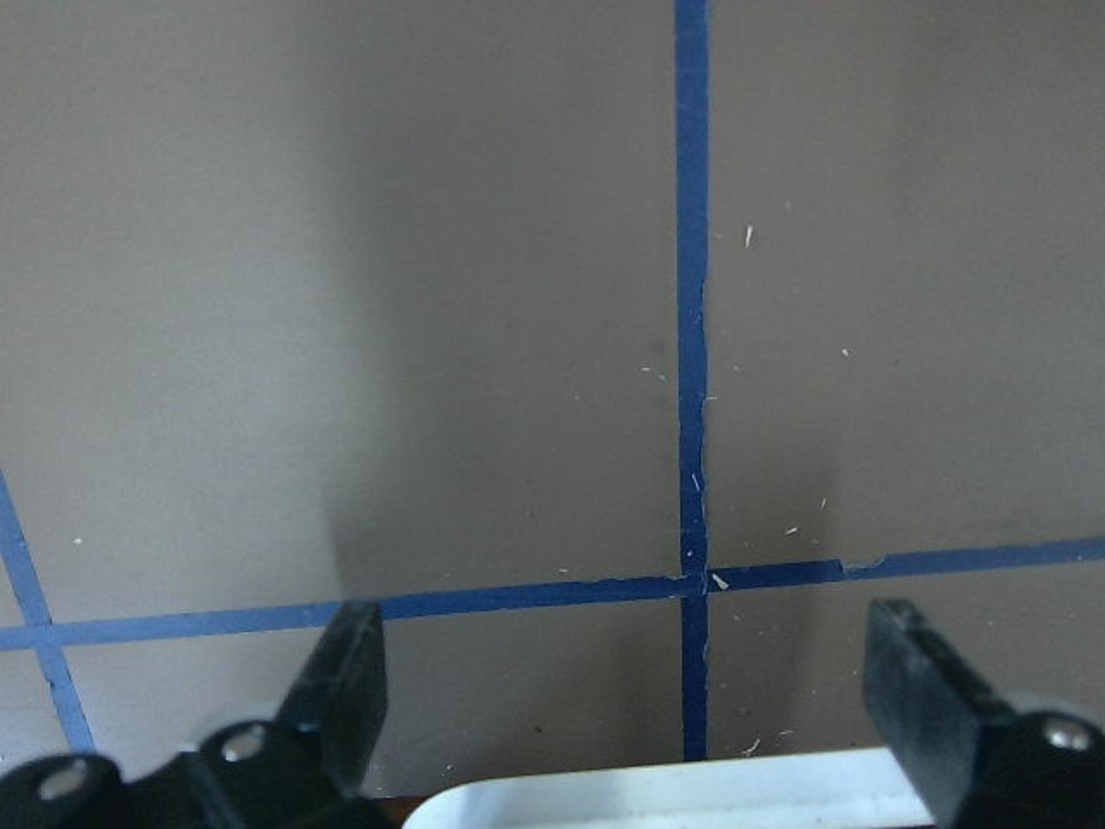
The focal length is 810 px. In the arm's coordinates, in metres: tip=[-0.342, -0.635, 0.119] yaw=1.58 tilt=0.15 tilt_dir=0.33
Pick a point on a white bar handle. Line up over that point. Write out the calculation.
White bar handle: at (691, 797)
Spot straight below the gripper: (589, 406)
Error right in the picture ≈ 0.011 m
Error up in the picture ≈ -0.024 m
Picture right, in the arm's axes = (cos(yaw), sin(yaw)) = (cos(1.58), sin(1.58)) = (-0.009, 1.000)
Picture up, in the arm's axes = (-sin(yaw), cos(yaw)) = (-1.000, -0.009)
Move = error right × picture right + error up × picture up = 0.011 × (-0.009, 1.000) + (-0.024) × (-1.000, -0.009) = (0.024, 0.011) m
Goal = tip + move = (-0.342, -0.635) + (0.024, 0.011) = (-0.318, -0.624) m
Length of the move = √(0.024² + 0.011²) = 0.026 m
Lined up already (within 0.02 m)? 0.026 ≥ 0.02, so no
